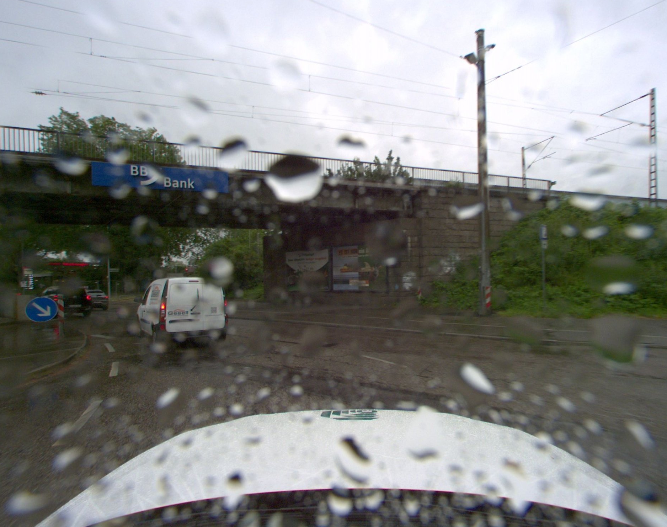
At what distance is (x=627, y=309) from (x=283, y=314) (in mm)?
13791

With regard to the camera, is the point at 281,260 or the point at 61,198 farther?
the point at 281,260

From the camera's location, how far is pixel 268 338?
386 inches

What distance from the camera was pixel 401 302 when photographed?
18.1m

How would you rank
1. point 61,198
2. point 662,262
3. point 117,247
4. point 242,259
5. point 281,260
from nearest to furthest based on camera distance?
point 662,262 < point 61,198 < point 281,260 < point 242,259 < point 117,247

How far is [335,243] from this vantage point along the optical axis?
2089cm

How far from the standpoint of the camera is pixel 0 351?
7876mm

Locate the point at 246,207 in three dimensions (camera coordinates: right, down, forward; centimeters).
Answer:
(-494, -313, 2012)

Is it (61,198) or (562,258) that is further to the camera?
(61,198)

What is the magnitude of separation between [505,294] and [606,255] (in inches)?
191

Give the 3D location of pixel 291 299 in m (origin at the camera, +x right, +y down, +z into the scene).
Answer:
(-2.79, 2.41, 23.02)

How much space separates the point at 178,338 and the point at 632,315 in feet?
48.0

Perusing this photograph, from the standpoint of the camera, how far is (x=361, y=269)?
1957 centimetres

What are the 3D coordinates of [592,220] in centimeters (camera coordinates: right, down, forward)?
(1372, -225, 1797)

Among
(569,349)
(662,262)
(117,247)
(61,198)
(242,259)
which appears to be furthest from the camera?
(117,247)

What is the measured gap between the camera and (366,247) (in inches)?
763

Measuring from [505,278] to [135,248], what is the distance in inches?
1440

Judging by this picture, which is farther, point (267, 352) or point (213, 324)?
point (213, 324)

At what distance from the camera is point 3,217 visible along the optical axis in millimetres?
18634

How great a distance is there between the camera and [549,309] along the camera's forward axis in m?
13.1

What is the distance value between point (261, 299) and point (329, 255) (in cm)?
677

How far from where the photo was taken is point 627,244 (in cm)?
1500

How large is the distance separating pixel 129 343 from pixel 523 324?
1189cm
